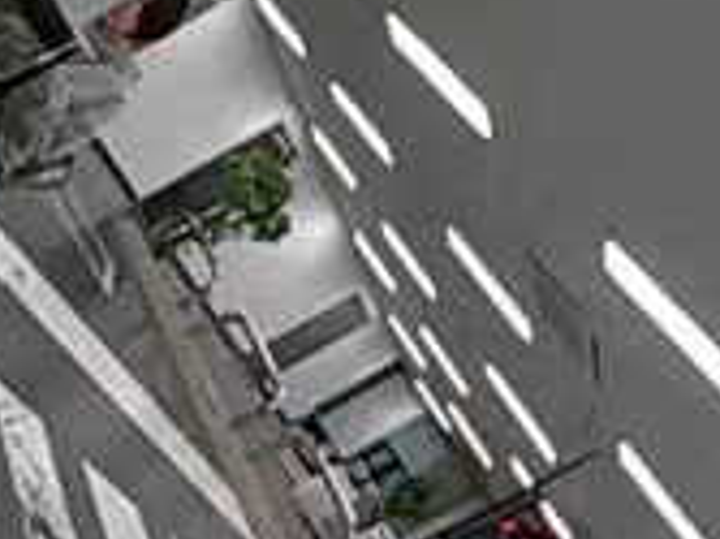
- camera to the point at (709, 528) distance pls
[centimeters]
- Around 603.6 cm.
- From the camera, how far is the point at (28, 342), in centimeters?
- Around 399.4 cm.
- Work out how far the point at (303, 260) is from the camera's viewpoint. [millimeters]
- Around 8816 mm.
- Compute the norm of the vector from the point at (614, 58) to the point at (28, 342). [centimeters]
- Around 276.9 cm.
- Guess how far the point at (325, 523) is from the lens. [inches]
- Around 322.0 in.
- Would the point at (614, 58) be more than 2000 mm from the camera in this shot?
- Yes.
